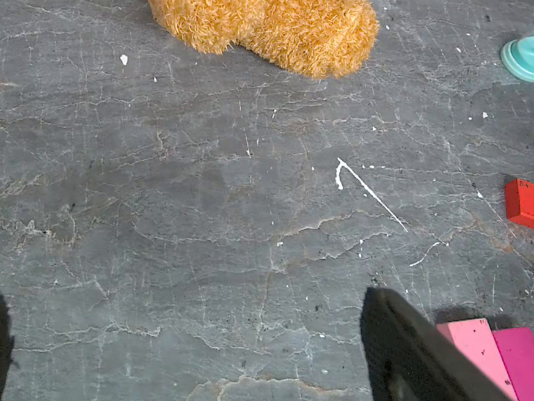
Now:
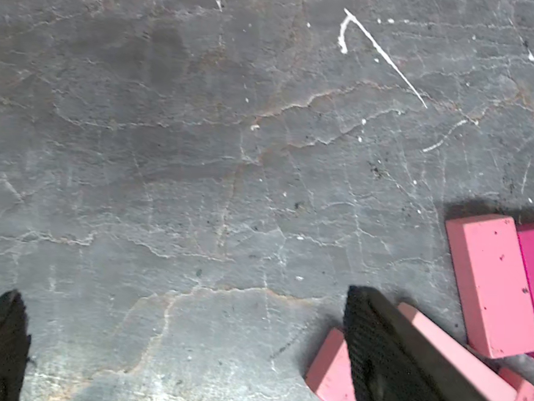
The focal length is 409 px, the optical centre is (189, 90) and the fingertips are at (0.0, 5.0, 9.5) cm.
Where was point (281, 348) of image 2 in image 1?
out of view
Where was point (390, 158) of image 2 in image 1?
[384, 270]
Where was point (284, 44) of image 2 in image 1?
[296, 182]
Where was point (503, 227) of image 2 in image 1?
[479, 326]
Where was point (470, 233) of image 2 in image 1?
[454, 330]
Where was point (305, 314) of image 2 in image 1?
out of view
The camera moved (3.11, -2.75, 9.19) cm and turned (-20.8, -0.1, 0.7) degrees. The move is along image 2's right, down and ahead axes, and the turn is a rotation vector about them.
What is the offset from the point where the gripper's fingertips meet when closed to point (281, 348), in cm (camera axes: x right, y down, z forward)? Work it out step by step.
Match in image 1: out of view, so can't triangulate
Estimated depth: about 20.4 cm
Right of the camera: about 4.6 cm
Down from the camera: about 12.0 cm
From the fingertips = (right, down, depth) - fingertips = (4.6, 12.0, 20.4) - (0.0, 5.0, 9.5) = (4.6, 7.0, 10.9) cm
Would the fingertips close on that exact spot? no
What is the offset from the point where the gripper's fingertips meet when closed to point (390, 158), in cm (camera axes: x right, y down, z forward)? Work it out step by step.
Match in image 1: (384, 270)
Lens distortion: small, but non-square pixels can throw off triangulation
Estimated depth: about 22.5 cm
Right of the camera: about 11.1 cm
Down from the camera: about 3.5 cm
From the fingertips = (right, down, depth) - fingertips = (11.1, 3.5, 22.5) - (0.0, 5.0, 9.5) = (11.1, -1.5, 13.0) cm
Would the fingertips close on that exact spot? no
